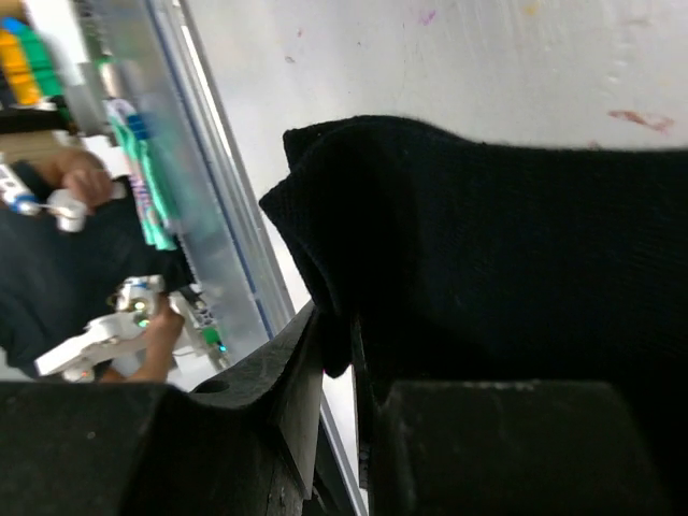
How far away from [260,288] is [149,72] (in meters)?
0.26

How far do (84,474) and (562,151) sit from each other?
82mm

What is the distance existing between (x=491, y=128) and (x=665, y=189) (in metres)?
0.04

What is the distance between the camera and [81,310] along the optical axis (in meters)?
1.12

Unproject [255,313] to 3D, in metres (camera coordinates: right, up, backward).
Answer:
(-0.085, -0.050, -0.371)

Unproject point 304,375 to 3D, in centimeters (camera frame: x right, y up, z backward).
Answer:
(-1.1, -2.8, -9.8)

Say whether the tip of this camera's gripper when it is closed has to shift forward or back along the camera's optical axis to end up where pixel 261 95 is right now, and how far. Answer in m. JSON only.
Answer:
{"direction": "forward", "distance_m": 0.044}

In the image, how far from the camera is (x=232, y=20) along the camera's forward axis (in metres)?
0.19

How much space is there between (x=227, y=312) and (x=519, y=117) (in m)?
0.52

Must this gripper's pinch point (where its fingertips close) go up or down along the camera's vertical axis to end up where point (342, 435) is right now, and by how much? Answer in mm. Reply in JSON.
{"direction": "down", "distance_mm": 104}

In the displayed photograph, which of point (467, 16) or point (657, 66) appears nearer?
point (657, 66)

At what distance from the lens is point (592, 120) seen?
0.07m

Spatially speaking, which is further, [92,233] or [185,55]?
[92,233]

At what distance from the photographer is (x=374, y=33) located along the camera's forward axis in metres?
0.11

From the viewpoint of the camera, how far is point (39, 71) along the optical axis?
168.5 cm

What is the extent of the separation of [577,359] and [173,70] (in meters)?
0.33

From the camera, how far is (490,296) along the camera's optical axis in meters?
0.10

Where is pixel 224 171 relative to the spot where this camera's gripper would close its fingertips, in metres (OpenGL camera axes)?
(-0.086, 0.078, -0.149)

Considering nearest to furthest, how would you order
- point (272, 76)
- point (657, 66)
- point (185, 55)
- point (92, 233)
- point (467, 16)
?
point (657, 66), point (467, 16), point (272, 76), point (185, 55), point (92, 233)

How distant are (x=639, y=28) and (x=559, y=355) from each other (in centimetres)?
6.2

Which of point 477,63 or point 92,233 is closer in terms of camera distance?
point 477,63

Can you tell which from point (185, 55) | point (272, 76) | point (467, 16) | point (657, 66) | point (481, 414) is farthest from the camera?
point (185, 55)

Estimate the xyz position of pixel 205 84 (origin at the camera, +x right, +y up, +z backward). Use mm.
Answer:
(-92, 107, -263)

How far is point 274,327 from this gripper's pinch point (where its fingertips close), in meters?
0.20

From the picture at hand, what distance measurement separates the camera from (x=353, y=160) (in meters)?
0.12

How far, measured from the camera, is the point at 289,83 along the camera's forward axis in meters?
0.16

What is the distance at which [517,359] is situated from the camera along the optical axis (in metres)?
0.10
